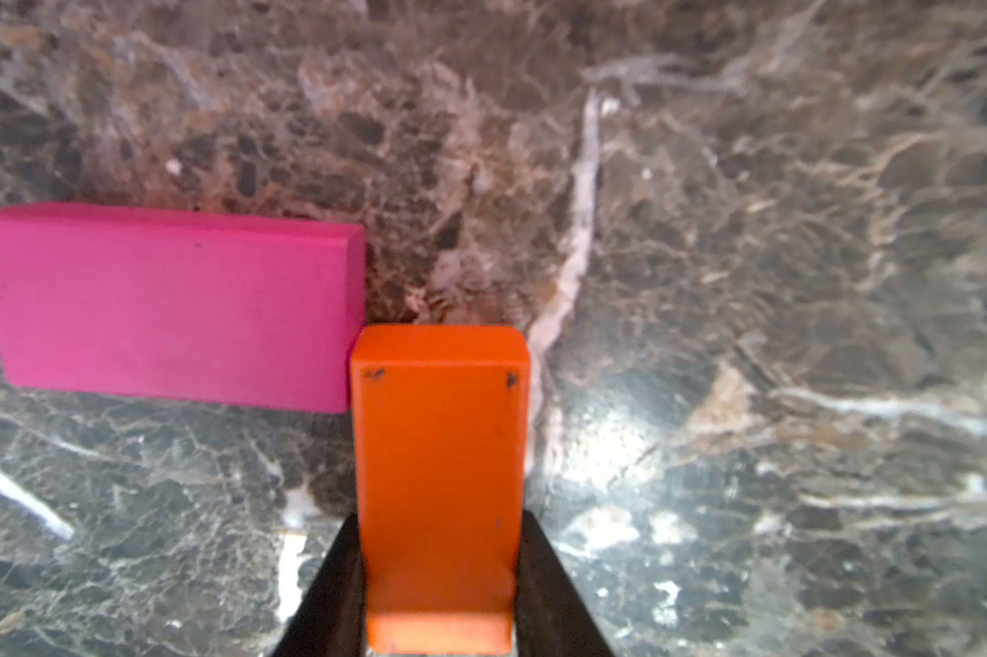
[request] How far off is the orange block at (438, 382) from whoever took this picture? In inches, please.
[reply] 2.7 in
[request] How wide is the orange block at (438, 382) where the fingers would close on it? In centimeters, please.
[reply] 2.9 cm
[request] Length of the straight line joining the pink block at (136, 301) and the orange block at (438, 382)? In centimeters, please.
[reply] 5.0 cm
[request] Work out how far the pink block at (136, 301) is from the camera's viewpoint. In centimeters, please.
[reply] 7.0 cm
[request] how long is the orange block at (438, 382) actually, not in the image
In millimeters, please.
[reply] 62 mm
